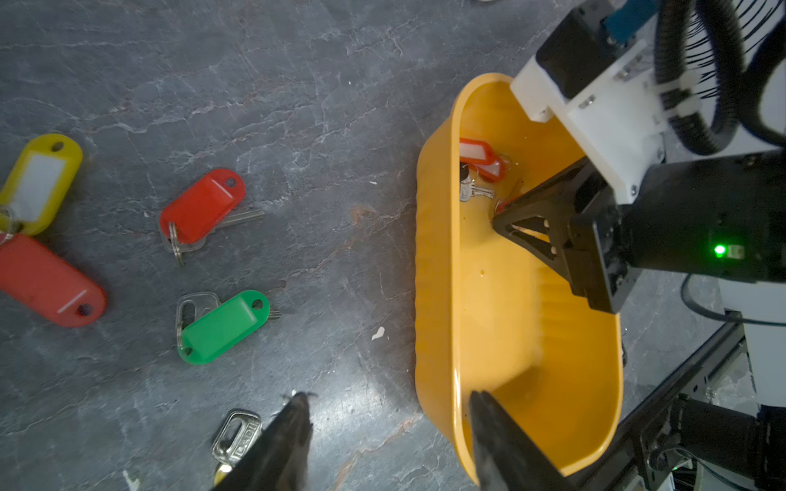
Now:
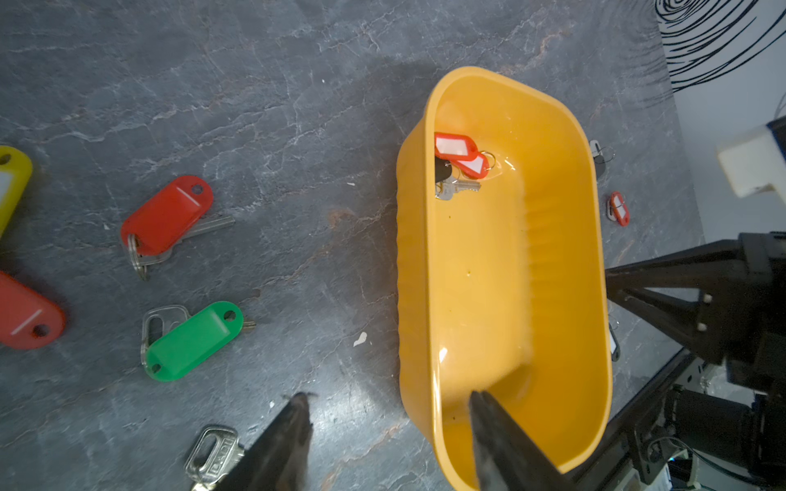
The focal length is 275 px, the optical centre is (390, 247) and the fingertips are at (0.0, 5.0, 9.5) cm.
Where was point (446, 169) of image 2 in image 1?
[464, 172]
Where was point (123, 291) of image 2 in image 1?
[159, 276]
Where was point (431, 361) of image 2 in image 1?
[452, 355]
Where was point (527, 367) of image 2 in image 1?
[537, 369]
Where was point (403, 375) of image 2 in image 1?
[418, 370]
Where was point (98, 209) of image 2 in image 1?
[139, 197]
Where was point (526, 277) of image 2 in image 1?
[537, 280]
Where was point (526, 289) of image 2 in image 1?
[537, 292]
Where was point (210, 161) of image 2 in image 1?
[243, 155]
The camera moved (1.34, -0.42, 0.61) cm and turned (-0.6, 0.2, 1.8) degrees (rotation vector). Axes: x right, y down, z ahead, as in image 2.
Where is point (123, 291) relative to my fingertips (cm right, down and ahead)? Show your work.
Match in image 1: (159, 276)
Lens distortion: small
With the camera's turn undone = (159, 276) rotated by (0.6, -0.2, -1.8) degrees = (159, 280)
Shift in x = 159 - 123 = 36 px
Pixels from centre = 159 - 390 = -231 px
Depth = (focal length * move right - pixels from centre * move ahead) / shift = (275 * 1.34 - (-231) * 0.61) / 36 = (368.5 - (-140.91)) / 36 = 509.41 / 36 = 14.2 cm
Right of the camera ~ -13.8 cm
Down from the camera ~ 2.1 cm
From the fingertips = (right, down, depth) - fingertips = (-13.8, 2.1, 14.2) - (0.0, 5.0, 9.5) = (-13.8, -2.9, 4.7) cm
Would the fingertips close on that exact spot? no
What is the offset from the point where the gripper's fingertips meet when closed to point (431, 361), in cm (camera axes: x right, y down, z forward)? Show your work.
Match in image 1: (452, 355)
Lens distortion: small
With the camera's turn undone = (452, 355) rotated by (0.6, -0.2, -1.8) degrees = (454, 350)
Shift in x = 454 - 431 = 23 px
Pixels from centre = 454 - 390 = 64 px
Depth = (focal length * move right - pixels from centre * move ahead) / shift = (275 * 1.34 - 64 * 0.61) / 23 = (368.5 - 39.04) / 23 = 329.46 / 23 = 14.3 cm
Right of the camera ~ 2.1 cm
Down from the camera ~ 5.5 cm
From the fingertips = (right, down, depth) - fingertips = (2.1, 5.5, 14.3) - (0.0, 5.0, 9.5) = (2.1, 0.5, 4.8) cm
Would the fingertips close on that exact spot? no
